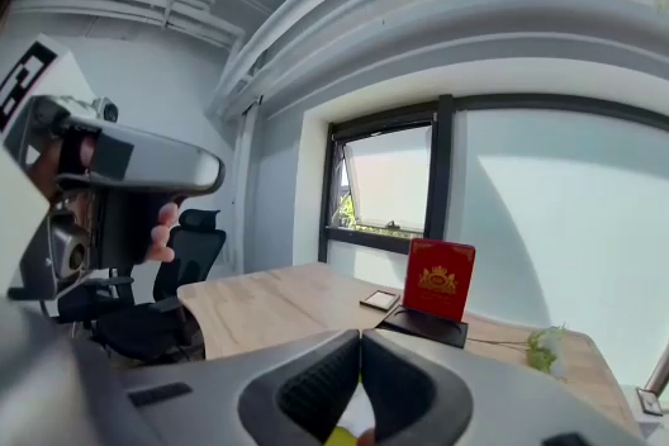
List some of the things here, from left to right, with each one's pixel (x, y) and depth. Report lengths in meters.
small picture frame: [382, 300], 0.687 m
red box: [439, 273], 0.467 m
black display stand: [454, 333], 0.378 m

